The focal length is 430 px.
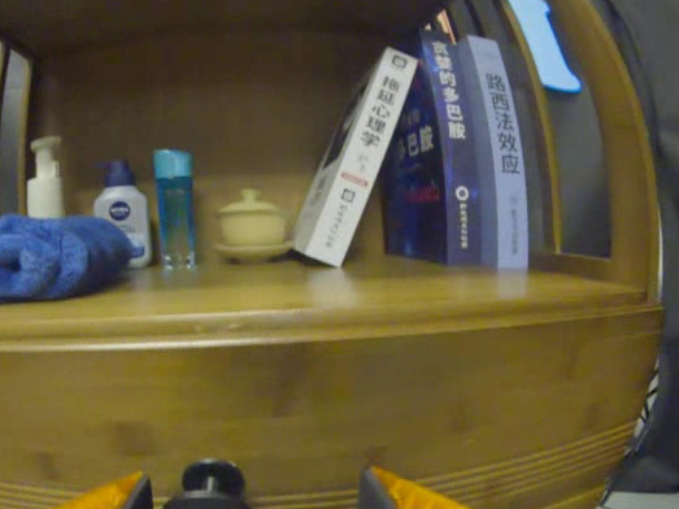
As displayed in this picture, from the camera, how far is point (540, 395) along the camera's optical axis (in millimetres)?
195

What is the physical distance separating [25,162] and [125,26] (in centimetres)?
24.4

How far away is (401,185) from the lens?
467 mm

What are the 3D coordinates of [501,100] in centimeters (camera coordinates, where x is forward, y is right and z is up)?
(35.2, 15.5, 16.6)

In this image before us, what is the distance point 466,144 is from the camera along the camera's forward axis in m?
0.372

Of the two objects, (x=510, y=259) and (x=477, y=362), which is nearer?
(x=477, y=362)

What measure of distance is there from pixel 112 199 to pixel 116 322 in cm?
30.8

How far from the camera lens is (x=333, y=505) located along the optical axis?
166 mm

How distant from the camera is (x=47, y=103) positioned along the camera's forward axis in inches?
17.80

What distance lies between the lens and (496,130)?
1.154 ft

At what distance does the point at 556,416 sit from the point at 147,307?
0.745 feet

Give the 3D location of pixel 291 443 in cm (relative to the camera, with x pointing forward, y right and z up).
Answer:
(16.3, -1.8, -9.2)

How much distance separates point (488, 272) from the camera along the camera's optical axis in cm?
32.5

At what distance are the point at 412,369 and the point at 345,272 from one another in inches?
6.57

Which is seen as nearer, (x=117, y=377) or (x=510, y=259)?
(x=117, y=377)

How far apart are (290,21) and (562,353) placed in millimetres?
542

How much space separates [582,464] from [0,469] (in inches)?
13.08

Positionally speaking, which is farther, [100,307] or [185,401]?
[100,307]

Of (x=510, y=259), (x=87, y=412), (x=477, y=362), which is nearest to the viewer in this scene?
(x=87, y=412)

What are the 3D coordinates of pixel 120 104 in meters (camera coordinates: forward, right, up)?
(0.478, -0.273, 0.241)

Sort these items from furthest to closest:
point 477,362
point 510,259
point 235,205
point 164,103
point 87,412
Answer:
point 164,103, point 235,205, point 510,259, point 477,362, point 87,412

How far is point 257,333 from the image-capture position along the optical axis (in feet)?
0.552

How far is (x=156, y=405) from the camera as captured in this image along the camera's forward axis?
15.2cm
